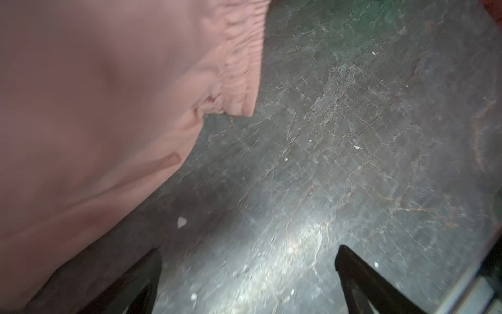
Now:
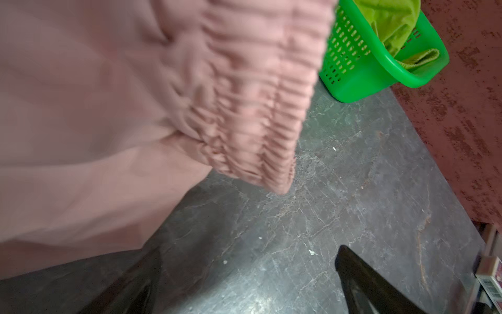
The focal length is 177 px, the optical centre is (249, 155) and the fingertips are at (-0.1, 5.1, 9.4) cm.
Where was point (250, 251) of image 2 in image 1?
[304, 150]
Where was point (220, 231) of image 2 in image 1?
[278, 139]
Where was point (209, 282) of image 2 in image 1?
[277, 172]
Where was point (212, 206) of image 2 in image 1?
[268, 121]
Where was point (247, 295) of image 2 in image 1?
[307, 179]
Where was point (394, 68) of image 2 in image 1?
out of view
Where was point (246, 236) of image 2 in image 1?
[299, 140]
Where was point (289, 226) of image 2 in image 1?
[334, 130]
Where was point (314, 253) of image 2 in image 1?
[359, 147]
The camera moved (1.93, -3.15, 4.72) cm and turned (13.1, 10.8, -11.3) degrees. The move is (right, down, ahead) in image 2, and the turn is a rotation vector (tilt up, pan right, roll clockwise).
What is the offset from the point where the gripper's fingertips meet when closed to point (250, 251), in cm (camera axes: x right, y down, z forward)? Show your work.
In image 1: (304, 150)
Lens distortion: small, but non-square pixels can throw off triangulation
Depth ≈ 16.5 cm
Right of the camera ≈ 0.1 cm
Down from the camera ≈ 8.3 cm
From the fingertips = (right, down, depth) − fingertips = (0.1, 8.3, 16.5) − (-0.1, 5.1, 9.4) = (0.2, 3.2, 7.1) cm
Between the fingers? no
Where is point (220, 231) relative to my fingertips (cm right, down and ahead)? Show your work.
In image 1: (278, 139)
Lens distortion: small, but non-square pixels can throw off triangulation
Depth ≈ 16.0 cm
Right of the camera ≈ -2.6 cm
Down from the camera ≈ 6.4 cm
From the fingertips = (right, down, depth) − fingertips = (-2.6, 6.4, 16.0) − (-0.1, 5.1, 9.4) = (-2.5, 1.3, 6.6) cm
Between the fingers? no
